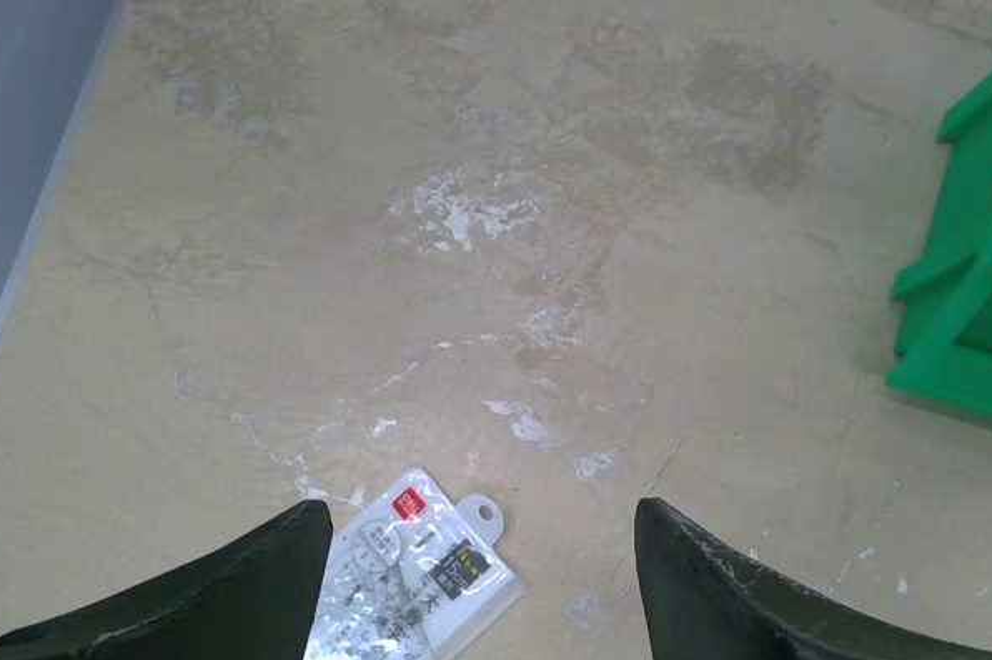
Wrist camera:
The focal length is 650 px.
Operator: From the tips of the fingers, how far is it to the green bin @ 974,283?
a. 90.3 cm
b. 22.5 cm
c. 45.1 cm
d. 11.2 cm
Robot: b
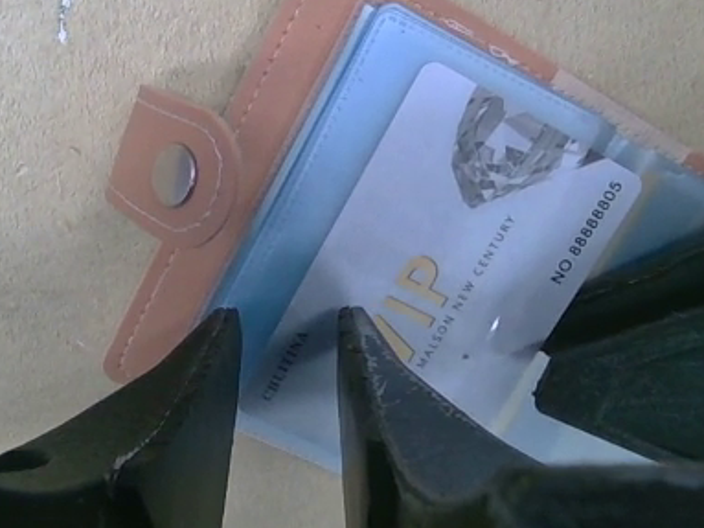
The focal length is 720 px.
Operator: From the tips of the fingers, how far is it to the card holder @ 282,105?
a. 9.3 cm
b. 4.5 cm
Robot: b
